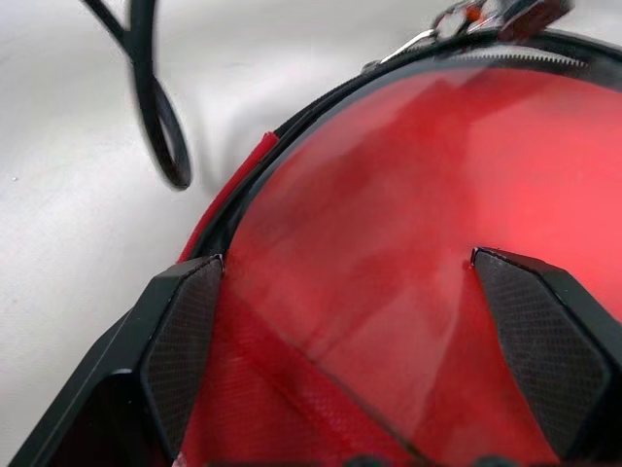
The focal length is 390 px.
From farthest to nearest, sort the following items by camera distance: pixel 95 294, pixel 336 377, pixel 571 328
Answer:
1. pixel 95 294
2. pixel 336 377
3. pixel 571 328

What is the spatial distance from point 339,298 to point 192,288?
0.124 ft

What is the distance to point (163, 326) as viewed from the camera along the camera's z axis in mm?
66

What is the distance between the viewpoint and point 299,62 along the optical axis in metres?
0.177

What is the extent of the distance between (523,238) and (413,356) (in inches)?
1.80

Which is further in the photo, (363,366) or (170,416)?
(363,366)

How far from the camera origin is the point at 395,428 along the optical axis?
0.273ft

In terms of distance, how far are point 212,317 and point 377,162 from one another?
0.221 feet

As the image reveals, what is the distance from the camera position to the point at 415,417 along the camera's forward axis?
0.084 m

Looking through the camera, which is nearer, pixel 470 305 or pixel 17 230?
pixel 470 305

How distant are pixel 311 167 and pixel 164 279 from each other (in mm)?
61

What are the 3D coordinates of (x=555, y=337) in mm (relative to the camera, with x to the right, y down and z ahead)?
(45, 19, 69)

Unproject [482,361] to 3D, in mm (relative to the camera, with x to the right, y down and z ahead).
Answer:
(41, 30, 89)

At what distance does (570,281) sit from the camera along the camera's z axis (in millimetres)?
73

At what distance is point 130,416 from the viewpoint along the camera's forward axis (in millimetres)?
61

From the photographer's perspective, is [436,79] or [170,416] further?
[436,79]

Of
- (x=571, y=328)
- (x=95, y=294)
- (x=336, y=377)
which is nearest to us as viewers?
(x=571, y=328)

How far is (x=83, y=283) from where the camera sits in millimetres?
127

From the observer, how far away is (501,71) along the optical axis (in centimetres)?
13.3

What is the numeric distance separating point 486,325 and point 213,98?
14.2cm

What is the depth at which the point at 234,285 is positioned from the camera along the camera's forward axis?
0.339 ft

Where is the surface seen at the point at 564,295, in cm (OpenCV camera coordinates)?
(4.7, 1.1, 6.9)

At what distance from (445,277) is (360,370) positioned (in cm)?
3.4
